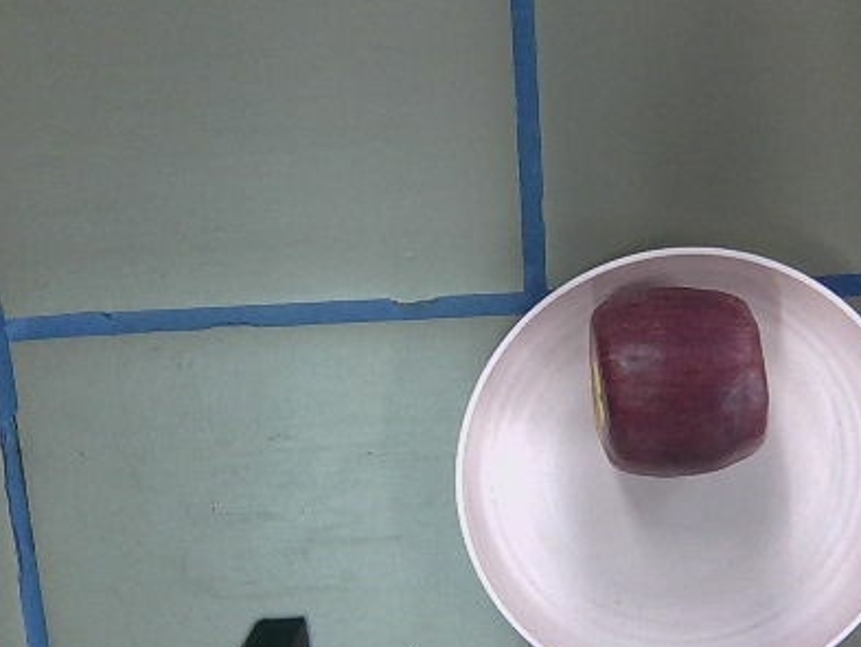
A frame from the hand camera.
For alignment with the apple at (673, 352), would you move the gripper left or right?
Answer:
For the apple at (673, 352), it's right.
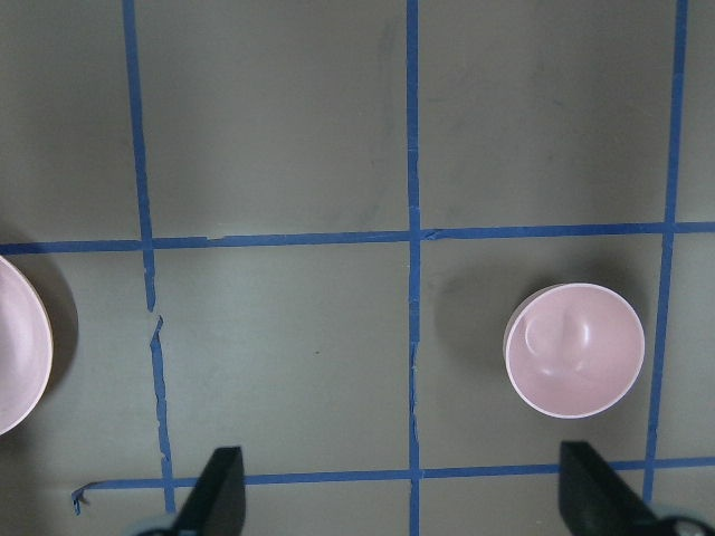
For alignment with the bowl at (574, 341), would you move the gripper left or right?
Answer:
For the bowl at (574, 341), it's right.
